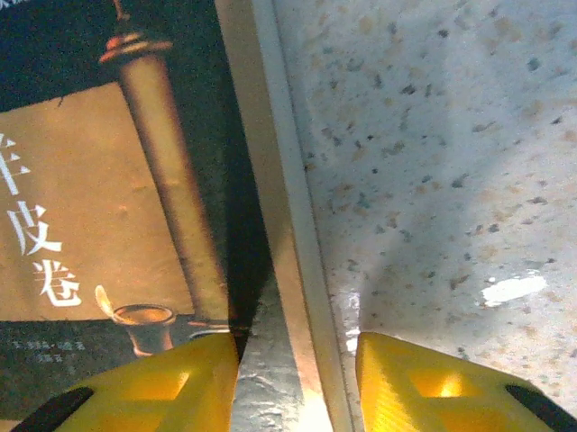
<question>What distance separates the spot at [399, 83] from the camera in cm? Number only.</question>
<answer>8</answer>
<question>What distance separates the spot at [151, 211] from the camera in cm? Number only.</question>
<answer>8</answer>
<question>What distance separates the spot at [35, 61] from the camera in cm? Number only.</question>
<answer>8</answer>
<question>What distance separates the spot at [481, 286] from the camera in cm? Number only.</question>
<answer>9</answer>
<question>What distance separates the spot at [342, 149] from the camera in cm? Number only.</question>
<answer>8</answer>
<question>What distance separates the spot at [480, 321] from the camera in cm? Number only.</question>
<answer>9</answer>
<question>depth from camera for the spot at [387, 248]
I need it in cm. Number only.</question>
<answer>9</answer>
